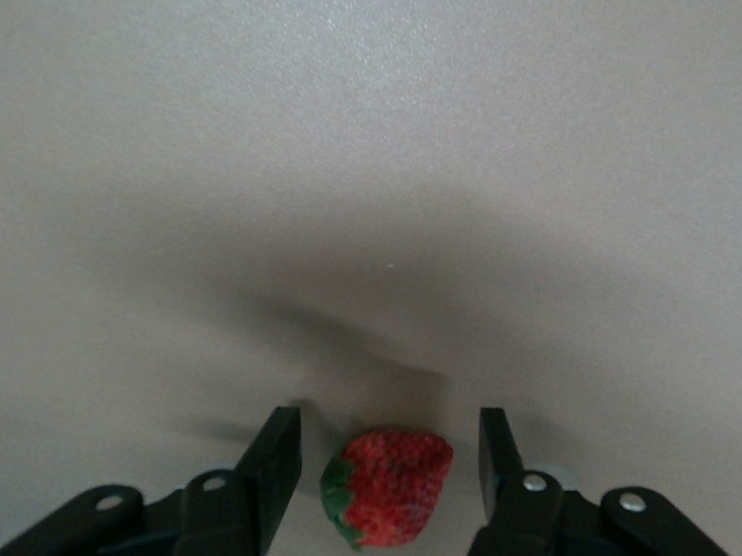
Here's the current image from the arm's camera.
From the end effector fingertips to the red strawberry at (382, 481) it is 17 millimeters.
